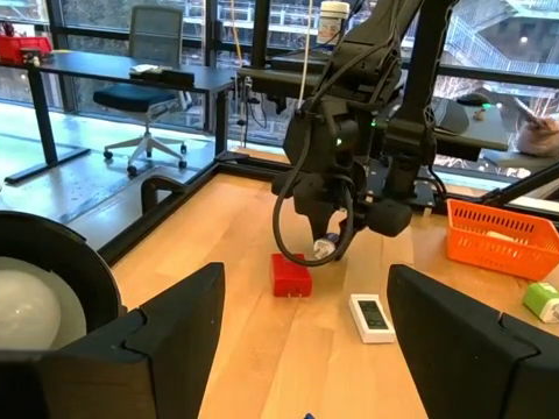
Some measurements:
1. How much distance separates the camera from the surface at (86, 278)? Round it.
25 centimetres, roughly.
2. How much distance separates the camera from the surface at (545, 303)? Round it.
47 centimetres, roughly.
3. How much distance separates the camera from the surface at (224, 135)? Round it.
252 centimetres, roughly.
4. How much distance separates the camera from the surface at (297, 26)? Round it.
325 centimetres, roughly.
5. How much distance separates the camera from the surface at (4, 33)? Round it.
228 centimetres, roughly.
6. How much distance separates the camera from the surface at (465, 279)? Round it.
54 centimetres, roughly.
